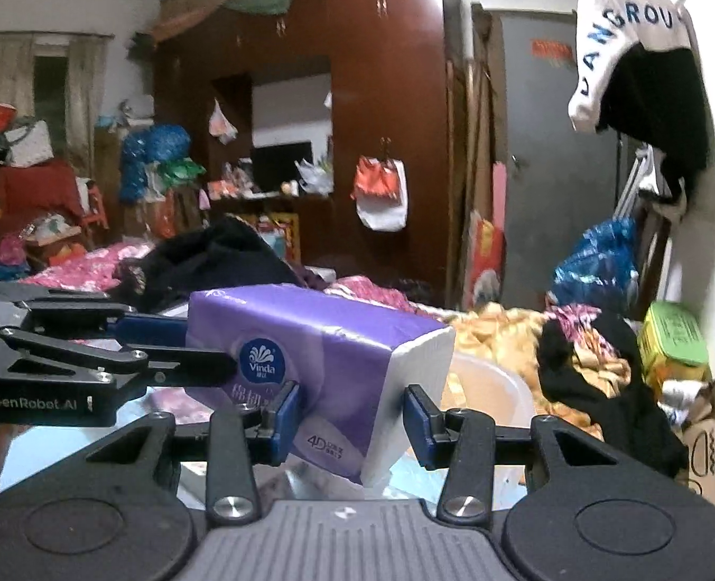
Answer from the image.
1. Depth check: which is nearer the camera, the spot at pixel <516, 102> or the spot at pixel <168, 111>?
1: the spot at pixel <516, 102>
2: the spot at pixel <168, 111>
1
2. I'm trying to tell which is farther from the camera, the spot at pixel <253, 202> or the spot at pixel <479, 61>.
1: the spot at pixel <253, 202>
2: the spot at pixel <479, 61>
1
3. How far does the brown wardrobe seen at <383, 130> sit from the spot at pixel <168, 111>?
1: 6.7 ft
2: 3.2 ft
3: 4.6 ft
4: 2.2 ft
1
